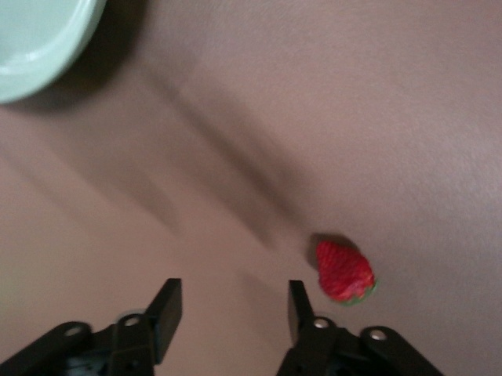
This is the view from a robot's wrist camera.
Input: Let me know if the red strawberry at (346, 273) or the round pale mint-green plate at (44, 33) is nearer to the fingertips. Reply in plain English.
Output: The red strawberry.
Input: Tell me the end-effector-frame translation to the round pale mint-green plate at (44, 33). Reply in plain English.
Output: Go 112 mm left, 153 mm up and 26 mm forward.
